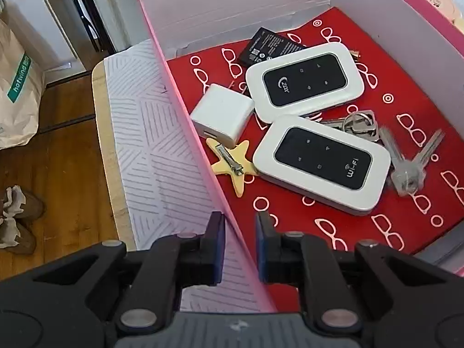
Query: How far away does the pink box sit from the point where this was shot? Answer in cm.
Result: 29.7
Query: What's the range from the camera to the white charger at (222, 111)? Answer in cm.
Result: 27.3
Query: Would you mind estimating how wide the white charger at (222, 111) is? Answer in cm.
Result: 4.2
